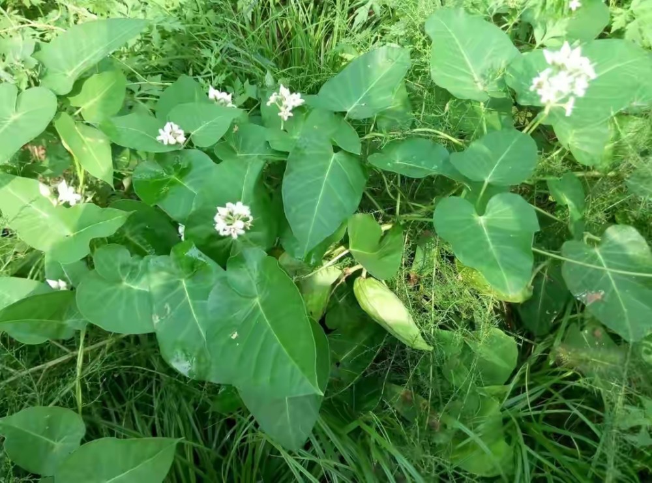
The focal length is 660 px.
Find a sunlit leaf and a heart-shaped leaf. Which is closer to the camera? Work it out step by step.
Sunlit leaf: at (83, 49), depth ≈ 64.2 cm
Heart-shaped leaf: at (320, 190), depth ≈ 57.1 cm
Comparison: 57.1 < 64.2
Closer: heart-shaped leaf
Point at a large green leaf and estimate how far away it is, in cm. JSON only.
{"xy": [264, 330], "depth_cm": 51.8}
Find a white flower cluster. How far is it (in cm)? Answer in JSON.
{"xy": [563, 77], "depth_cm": 55.5}
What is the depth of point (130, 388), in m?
0.661
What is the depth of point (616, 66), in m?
0.598
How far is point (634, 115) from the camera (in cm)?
63.7
